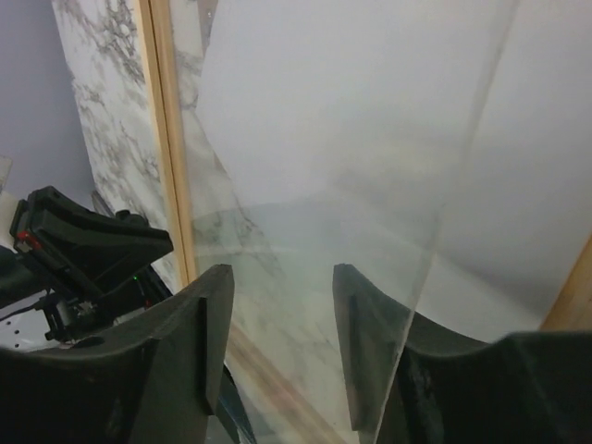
distance from camera to the surface at (196, 363)?
1) 7.9 inches 2) 0.8 inches 3) 3.8 inches 4) 1.8 inches
3
How far is the surface at (108, 176) from where the picture was taken?
1) 12.3 inches 2) 23.9 inches
2
What's the depth to the surface at (96, 154)?
1) 40.5 inches 2) 14.9 inches 3) 24.6 inches
3
How far is the surface at (308, 96) from the surface at (95, 129)?
1) 81.7 inches 2) 10.1 inches 3) 40.7 inches 4) 20.2 inches
4
How much more distant than the surface at (308, 96) is the surface at (95, 129)?
1) 8.8 inches 2) 45.9 inches 3) 26.4 inches 4) 15.2 inches
4
